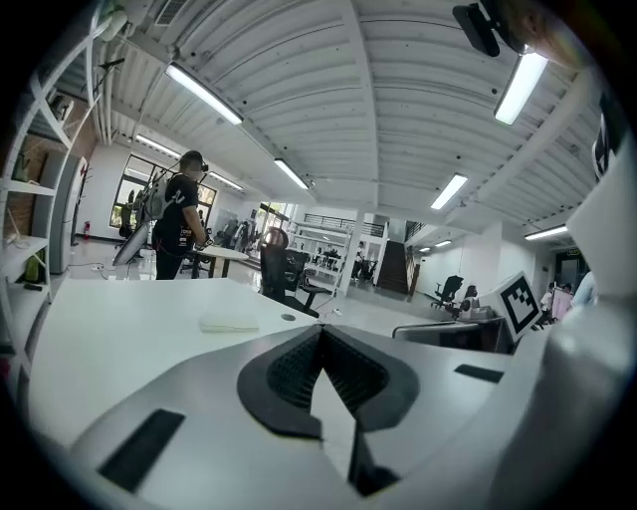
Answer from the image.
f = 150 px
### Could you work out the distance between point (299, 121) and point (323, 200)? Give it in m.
2.67 meters

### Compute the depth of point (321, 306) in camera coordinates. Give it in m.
2.90 meters

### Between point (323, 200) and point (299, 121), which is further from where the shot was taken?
Point (323, 200)

